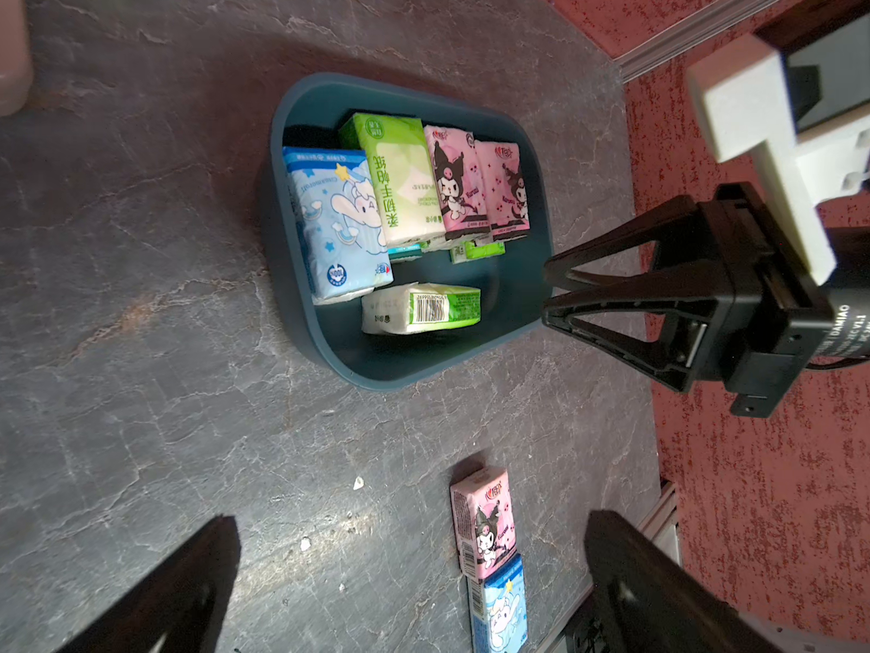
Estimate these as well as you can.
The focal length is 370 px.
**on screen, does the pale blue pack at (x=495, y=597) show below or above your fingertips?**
Below.

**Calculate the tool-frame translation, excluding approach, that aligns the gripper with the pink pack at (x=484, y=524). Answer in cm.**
Right 6.0 cm, then down 19.0 cm.

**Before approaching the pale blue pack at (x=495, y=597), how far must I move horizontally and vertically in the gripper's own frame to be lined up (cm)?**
Right 7.0 cm, then down 24.7 cm.

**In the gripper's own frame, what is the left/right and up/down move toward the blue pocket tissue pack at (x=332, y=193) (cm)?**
Left 4.2 cm, then up 5.8 cm.

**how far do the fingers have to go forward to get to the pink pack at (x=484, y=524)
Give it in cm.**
14.1 cm.

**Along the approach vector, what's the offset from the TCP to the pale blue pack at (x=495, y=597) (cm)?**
11.8 cm.

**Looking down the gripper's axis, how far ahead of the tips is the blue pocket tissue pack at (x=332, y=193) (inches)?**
5.5 in.

